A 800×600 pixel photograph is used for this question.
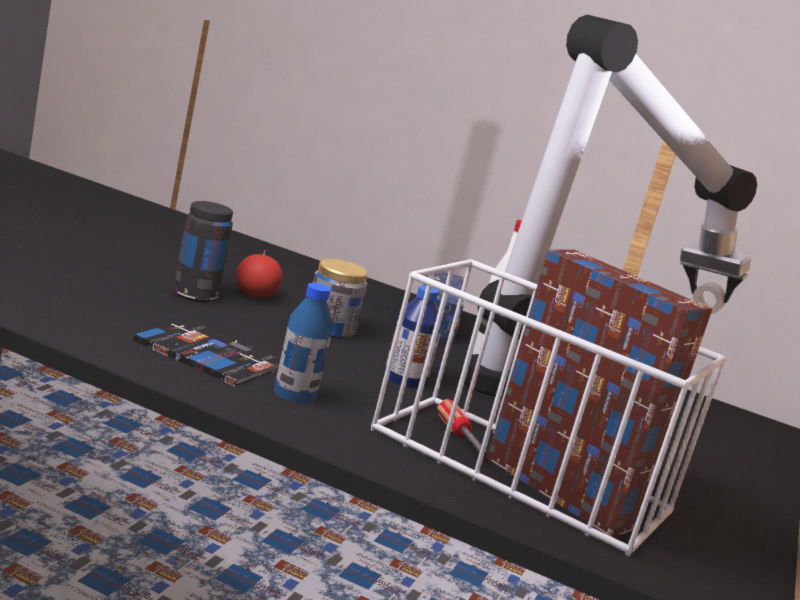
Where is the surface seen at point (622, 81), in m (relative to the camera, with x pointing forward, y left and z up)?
(1.500, -0.317, 0.312)

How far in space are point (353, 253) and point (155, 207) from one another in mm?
2585

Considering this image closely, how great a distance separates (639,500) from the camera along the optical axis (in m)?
1.23

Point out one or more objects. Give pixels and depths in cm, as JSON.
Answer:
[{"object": "jar", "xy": [343, 294], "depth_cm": 161.4}, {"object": "bottle", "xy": [305, 347], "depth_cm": 134.8}]

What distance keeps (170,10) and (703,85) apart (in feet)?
7.48

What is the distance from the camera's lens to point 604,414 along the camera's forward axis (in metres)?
1.22

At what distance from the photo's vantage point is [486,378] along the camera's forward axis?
155.6cm

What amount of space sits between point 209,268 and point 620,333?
0.70m

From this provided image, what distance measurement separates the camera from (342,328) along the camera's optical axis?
1.63 meters

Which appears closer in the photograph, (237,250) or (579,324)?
(579,324)

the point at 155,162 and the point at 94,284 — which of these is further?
the point at 155,162

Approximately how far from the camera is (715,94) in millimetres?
4277

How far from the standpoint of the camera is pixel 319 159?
461.8 centimetres

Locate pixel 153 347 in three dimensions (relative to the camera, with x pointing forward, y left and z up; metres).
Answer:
(1.423, 0.333, -0.064)

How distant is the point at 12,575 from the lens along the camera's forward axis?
2416 millimetres

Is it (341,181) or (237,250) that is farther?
(341,181)

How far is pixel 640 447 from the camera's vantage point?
3.888ft

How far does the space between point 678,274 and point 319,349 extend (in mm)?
3386
